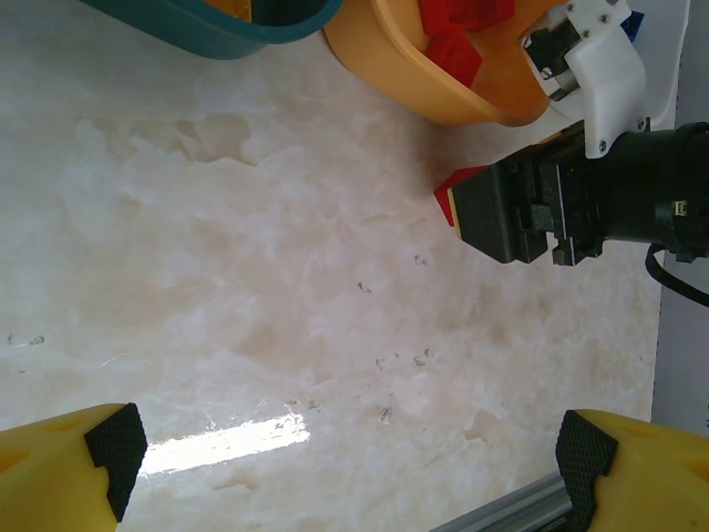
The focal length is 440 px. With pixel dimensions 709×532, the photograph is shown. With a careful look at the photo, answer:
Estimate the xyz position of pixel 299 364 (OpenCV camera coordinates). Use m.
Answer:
(-0.029, 0.058, 0.267)

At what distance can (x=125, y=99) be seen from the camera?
204mm

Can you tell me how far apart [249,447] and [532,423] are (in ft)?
0.94

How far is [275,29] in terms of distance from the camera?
6.81 inches

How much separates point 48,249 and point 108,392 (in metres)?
0.07

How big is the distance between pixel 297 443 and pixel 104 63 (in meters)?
0.23

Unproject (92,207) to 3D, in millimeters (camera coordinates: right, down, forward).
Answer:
(-118, -29, 200)

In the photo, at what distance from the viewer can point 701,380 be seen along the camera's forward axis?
1.951 ft

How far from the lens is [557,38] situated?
0.21 meters

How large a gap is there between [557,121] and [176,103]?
1.130ft

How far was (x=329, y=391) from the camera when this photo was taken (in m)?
0.28

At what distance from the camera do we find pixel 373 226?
292 mm

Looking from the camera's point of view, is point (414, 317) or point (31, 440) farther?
point (414, 317)

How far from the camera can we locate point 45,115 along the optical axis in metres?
0.19

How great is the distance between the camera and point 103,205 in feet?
0.66

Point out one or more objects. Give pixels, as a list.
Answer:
- red lego (445, 198)

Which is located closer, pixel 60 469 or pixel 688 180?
pixel 60 469

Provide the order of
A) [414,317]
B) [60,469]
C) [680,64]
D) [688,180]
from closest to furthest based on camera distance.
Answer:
[60,469]
[688,180]
[414,317]
[680,64]
